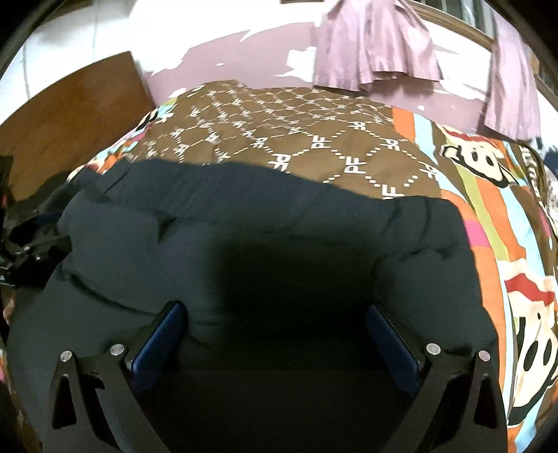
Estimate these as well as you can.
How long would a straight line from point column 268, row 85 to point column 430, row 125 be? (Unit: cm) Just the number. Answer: 68.8
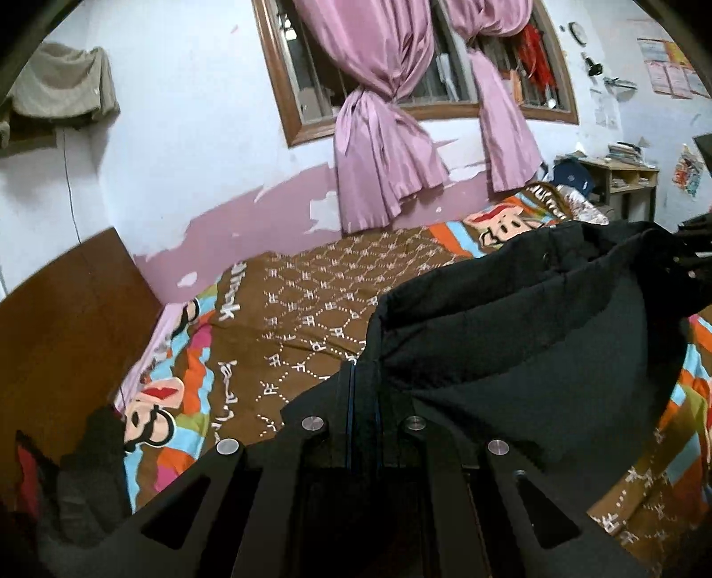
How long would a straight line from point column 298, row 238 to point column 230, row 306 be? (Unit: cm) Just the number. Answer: 47.3
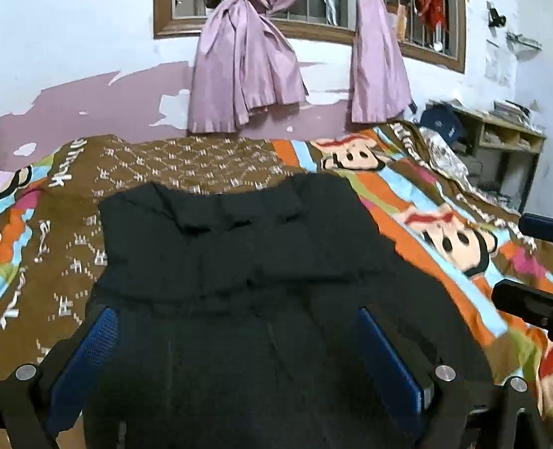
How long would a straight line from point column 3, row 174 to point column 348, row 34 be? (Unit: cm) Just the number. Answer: 169.2
